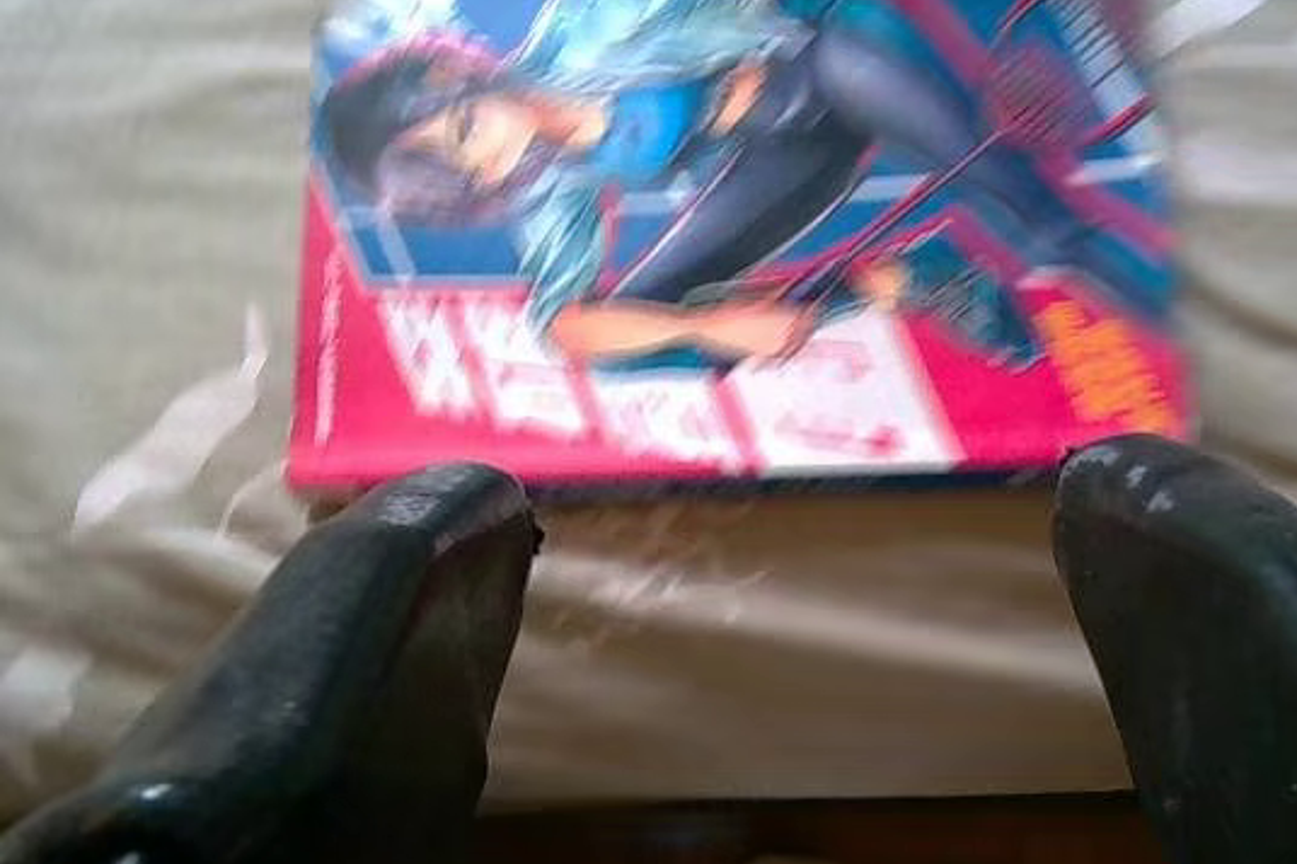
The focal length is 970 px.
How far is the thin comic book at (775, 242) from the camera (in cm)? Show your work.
True size ≈ 21.3 cm
Opposite edges: (306, 242), (1169, 242)
Size in pixels = 1169 − 306 = 863 px
Distance from the camera = focal length × true size / size in pixels = 970 × 21.3 / 863 = 23.9 cm
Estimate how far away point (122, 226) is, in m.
0.248
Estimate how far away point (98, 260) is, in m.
0.247
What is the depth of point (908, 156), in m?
0.237
